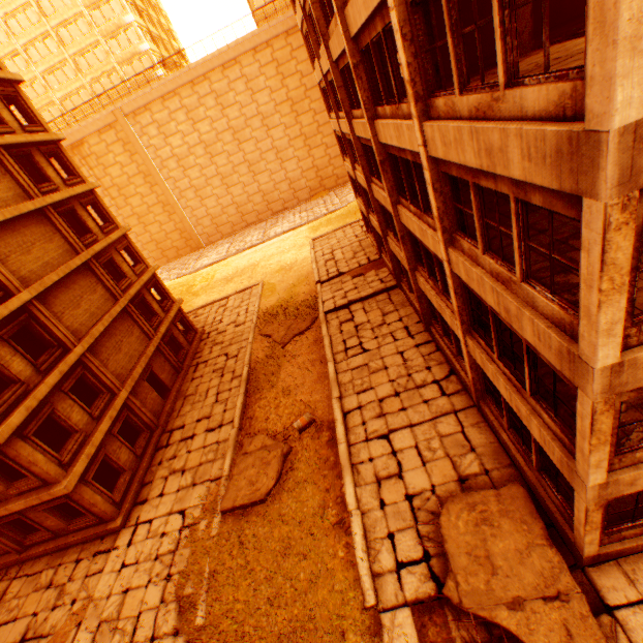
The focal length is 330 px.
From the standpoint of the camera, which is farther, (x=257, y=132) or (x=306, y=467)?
(x=257, y=132)

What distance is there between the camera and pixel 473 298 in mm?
9529

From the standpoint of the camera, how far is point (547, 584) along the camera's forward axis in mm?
7360

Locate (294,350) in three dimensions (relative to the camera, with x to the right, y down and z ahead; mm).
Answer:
(-1667, 1776, 20005)

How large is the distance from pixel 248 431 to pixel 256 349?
6.77m

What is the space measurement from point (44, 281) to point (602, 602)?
21712mm

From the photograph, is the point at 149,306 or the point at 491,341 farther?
the point at 149,306

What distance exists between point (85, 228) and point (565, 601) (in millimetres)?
25440

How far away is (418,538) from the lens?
943cm

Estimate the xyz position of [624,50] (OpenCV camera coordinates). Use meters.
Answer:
(2.42, -2.16, 2.65)

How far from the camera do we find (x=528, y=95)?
3934 mm

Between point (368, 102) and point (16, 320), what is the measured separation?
632 inches

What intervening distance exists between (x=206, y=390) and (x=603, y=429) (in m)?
19.3

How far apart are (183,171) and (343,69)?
36.0 m

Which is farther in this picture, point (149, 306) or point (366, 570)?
point (149, 306)

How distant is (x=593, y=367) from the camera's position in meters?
4.49

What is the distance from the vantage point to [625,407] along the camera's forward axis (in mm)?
6859

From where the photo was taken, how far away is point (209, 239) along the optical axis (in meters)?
47.8

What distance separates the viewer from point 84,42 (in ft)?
140

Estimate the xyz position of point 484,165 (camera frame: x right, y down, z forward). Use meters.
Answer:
(2.58, -2.47, 5.26)

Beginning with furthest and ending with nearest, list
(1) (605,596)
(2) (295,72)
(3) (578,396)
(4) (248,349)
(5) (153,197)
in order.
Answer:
(5) (153,197) > (2) (295,72) > (4) (248,349) > (1) (605,596) > (3) (578,396)

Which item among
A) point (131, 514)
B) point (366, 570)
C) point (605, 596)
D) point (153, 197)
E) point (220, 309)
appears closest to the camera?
point (605, 596)

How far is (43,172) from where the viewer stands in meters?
17.8
